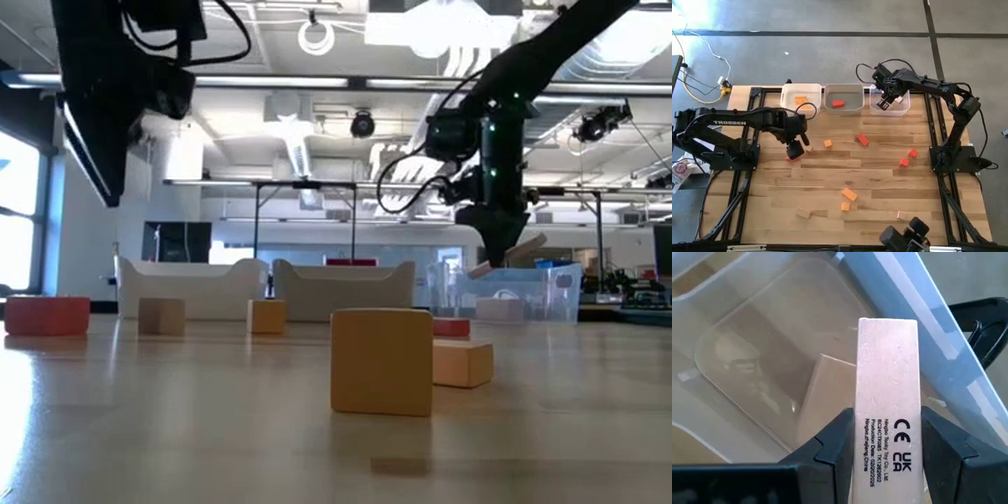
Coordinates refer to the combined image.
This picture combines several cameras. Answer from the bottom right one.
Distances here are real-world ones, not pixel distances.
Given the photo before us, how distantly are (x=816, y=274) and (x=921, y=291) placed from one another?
8.4 cm

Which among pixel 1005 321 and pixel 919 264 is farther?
pixel 1005 321

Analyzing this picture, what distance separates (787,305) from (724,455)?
4.87 inches

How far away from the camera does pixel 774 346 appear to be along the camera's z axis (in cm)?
18.1

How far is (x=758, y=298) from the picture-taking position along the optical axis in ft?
0.55

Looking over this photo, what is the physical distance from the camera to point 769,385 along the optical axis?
0.604 ft

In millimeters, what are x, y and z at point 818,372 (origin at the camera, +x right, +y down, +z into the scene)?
(-17, -4, 190)

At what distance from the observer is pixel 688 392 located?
0.17 meters

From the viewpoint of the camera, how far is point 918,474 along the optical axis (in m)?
0.09

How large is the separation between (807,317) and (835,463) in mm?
134

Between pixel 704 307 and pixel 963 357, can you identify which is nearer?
pixel 963 357

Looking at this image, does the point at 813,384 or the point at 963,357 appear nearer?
the point at 963,357

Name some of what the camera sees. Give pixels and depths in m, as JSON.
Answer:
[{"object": "pale wooden bar", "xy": [888, 392], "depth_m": 0.095}]

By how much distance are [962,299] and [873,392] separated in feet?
4.32

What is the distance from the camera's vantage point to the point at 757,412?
18.4 centimetres

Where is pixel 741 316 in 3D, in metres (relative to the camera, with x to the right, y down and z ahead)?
(-0.071, -0.045, 0.172)

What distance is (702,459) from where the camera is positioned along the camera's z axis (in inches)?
7.05

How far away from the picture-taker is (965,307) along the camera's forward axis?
0.22 metres
